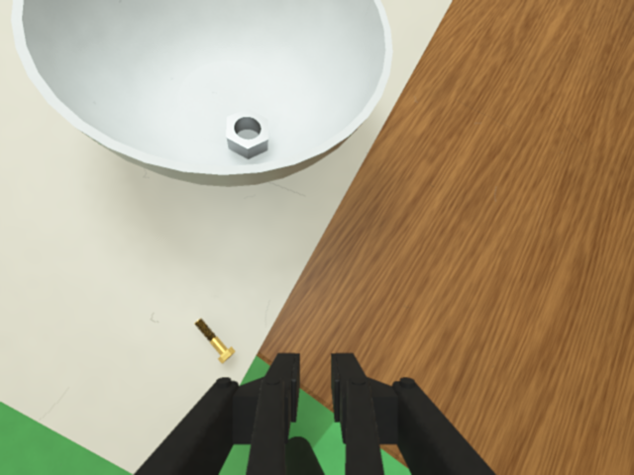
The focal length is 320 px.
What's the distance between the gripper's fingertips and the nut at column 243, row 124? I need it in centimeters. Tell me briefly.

Roughly 11.9 centimeters.

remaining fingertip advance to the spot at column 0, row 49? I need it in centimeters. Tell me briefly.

Around 2.9 centimeters forward.

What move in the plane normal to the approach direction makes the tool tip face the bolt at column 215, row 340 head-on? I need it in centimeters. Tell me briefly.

Translate 4.1 centimeters to the left and 1.1 centimeters up.

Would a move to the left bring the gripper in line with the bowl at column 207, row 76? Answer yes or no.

Yes.

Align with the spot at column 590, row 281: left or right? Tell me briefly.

It's right for the spot at column 590, row 281.

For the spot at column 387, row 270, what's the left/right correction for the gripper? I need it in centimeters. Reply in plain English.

Roughly 3.7 centimeters to the right for the spot at column 387, row 270.

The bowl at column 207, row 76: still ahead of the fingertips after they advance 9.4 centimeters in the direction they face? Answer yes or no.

No.

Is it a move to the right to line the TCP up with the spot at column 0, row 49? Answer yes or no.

No.

